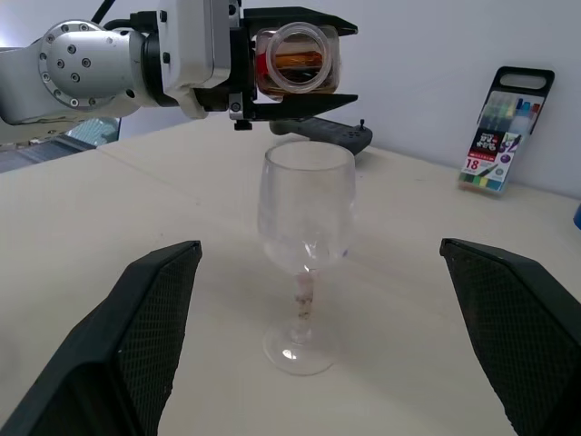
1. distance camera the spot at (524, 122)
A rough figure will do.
57 centimetres.
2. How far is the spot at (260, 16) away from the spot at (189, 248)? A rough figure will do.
About 19 centimetres apart.
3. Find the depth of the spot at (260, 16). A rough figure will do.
Somewhere near 23 centimetres.
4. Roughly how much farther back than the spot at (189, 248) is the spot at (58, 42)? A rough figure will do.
Just about 15 centimetres.
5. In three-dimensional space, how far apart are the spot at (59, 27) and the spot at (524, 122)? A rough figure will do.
Looks like 63 centimetres.
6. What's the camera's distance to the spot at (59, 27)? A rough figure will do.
That's 25 centimetres.
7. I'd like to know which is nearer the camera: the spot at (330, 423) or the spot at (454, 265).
The spot at (454, 265) is closer to the camera.
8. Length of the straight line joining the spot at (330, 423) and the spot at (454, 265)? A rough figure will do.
22 centimetres
